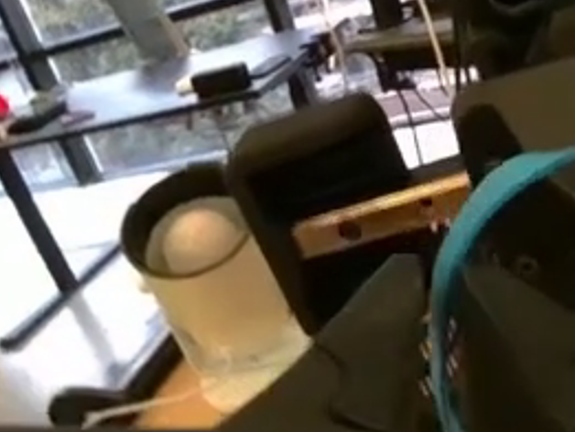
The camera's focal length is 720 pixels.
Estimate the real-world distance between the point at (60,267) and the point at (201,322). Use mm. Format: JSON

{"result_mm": 2735}

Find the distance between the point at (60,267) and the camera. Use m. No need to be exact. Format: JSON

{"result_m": 3.17}

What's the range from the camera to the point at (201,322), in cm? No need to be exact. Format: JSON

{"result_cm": 58}

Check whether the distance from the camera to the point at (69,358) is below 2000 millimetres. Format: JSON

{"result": false}

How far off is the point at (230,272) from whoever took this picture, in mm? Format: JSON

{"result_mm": 551}

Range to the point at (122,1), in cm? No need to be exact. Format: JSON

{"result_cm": 297}

